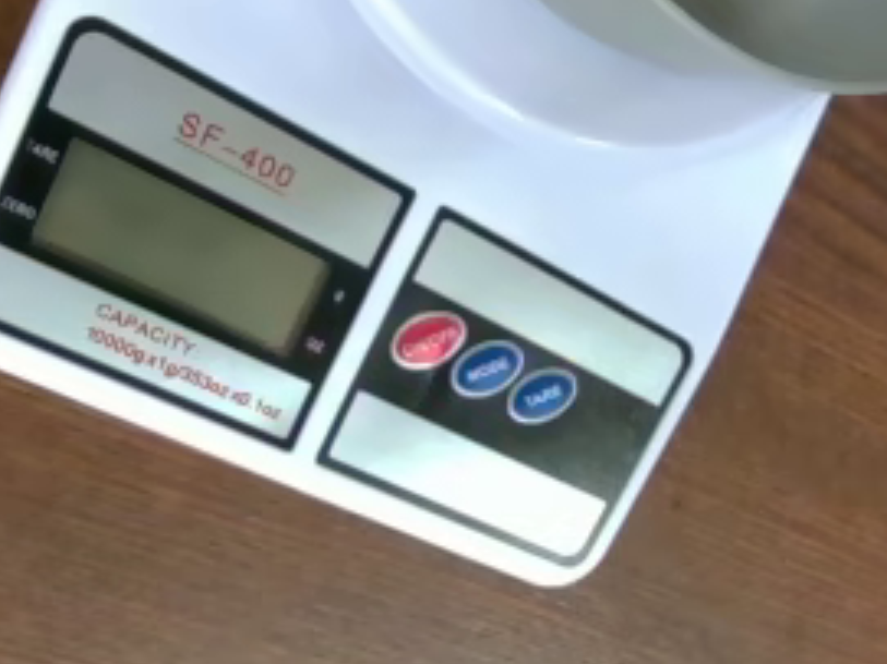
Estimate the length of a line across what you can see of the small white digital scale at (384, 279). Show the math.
Physical size ≈ 15.2 cm
Opposite edges: (21, 42), (722, 334)
Size in the image = √((722 − 21)² + (334 − 42)²) = 759 px
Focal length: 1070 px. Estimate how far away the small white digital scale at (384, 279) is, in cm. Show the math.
Distance from the camera = focal length × physical size / size in the image = 1070 × 15.2 / 759 = 21.4 cm
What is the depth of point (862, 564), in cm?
29.0
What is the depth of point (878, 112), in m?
0.265
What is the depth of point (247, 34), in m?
0.186
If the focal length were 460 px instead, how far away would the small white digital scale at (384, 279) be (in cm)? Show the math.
Distance from the camera = focal length × physical size / size in the image = 460 × 15.2 / 759 = 9.2 cm
